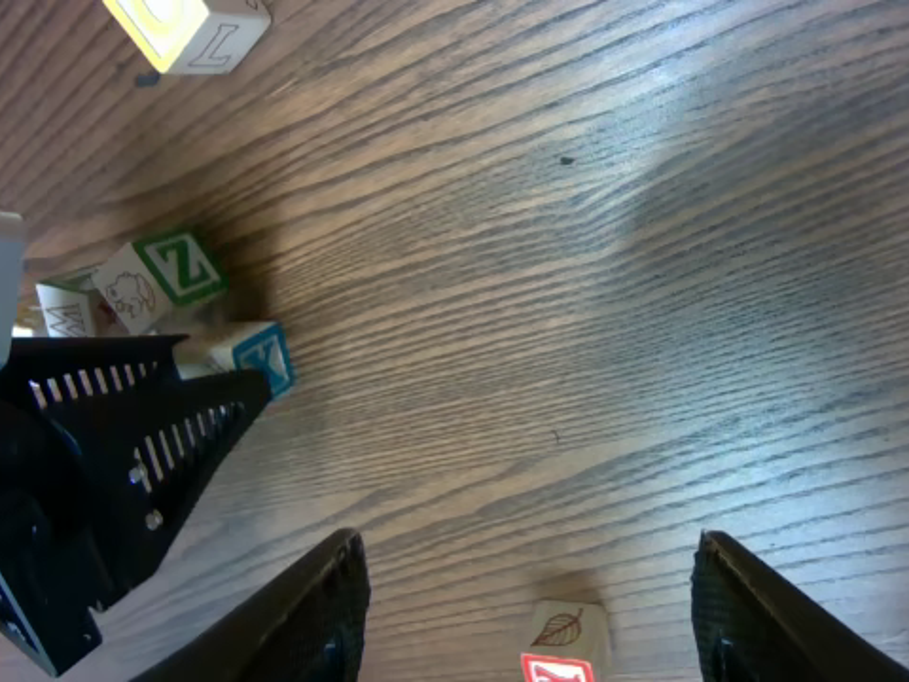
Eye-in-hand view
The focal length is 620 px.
You point straight at the leaf block at pixel 563,635 after moving 1.5 centimetres to the right and 14.8 centimetres down.
From where the picture was taken, the leaf block at pixel 563,635 is about 25.5 centimetres away.
